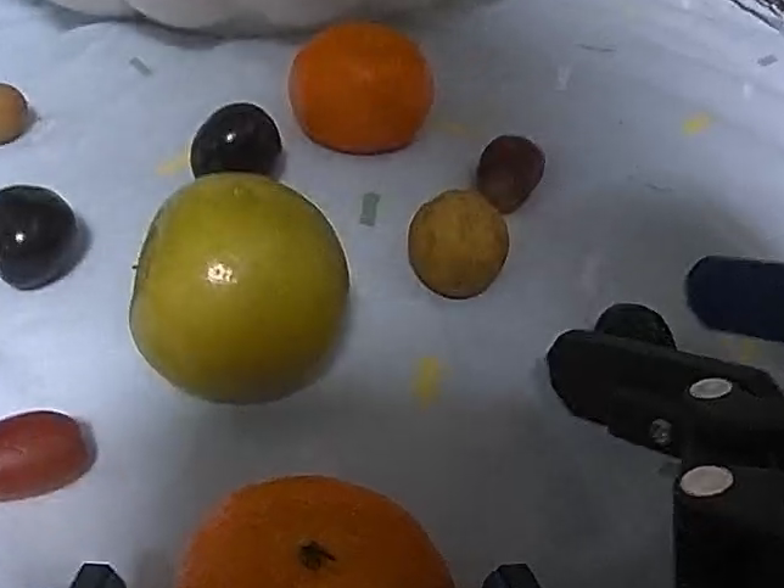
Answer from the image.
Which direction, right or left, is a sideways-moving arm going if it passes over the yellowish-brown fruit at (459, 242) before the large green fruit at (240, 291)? left
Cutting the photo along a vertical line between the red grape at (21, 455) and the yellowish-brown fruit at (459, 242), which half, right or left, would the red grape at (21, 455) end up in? left
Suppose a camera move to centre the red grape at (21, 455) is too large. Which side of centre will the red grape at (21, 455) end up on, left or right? right
